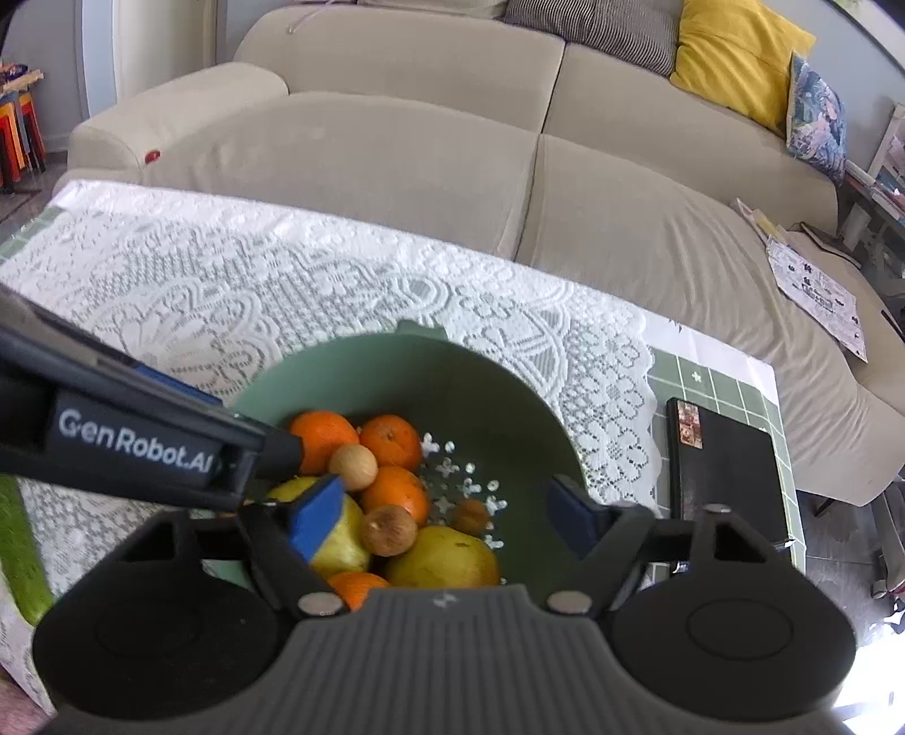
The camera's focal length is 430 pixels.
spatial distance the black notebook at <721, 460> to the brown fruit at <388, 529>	311 millimeters.
